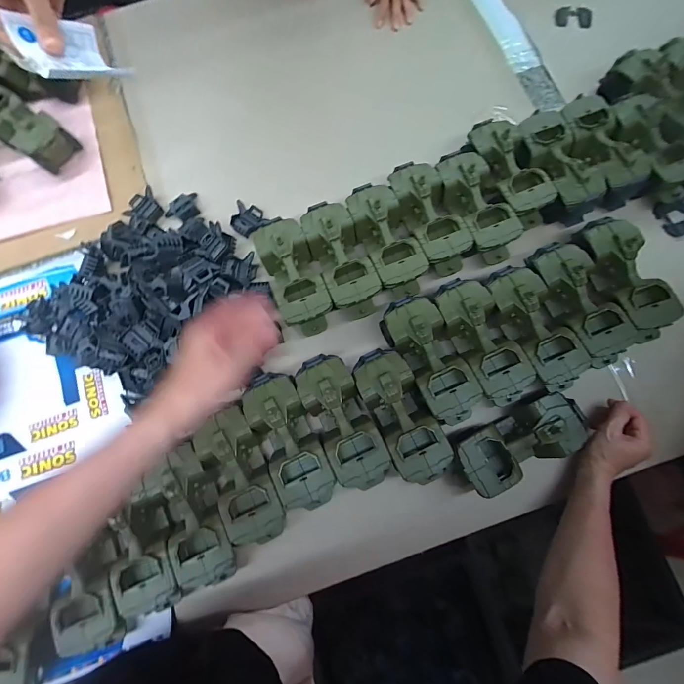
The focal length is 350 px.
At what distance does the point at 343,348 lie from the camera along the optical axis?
0.569 m

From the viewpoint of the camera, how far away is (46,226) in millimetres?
622

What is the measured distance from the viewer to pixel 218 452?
0.463m

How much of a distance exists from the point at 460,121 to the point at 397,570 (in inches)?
41.51

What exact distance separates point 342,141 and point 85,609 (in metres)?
0.915

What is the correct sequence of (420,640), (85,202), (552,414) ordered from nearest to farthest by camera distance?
1. (552,414)
2. (85,202)
3. (420,640)

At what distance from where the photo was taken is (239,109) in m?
0.768

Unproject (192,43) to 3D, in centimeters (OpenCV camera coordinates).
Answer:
(-30.3, -60.6, 70.6)

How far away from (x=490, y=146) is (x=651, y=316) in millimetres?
347

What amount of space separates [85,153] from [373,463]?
2.524 feet

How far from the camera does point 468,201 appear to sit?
22.17 inches

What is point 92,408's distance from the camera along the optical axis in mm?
560

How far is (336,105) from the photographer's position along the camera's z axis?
2.488 ft

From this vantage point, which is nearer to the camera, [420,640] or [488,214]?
[488,214]

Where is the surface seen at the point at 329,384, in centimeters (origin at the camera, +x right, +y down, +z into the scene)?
(-1.7, 5.9, 48.2)

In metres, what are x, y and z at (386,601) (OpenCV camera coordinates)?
(0.116, 0.680, 0.914)

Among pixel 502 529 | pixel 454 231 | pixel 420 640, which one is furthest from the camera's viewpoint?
pixel 502 529

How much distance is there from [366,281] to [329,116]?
1.575 ft

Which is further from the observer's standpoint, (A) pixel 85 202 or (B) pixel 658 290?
(A) pixel 85 202

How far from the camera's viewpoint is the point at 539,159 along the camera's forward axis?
574mm

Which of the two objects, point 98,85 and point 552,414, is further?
point 98,85

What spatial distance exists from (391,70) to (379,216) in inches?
16.22

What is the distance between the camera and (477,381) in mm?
483
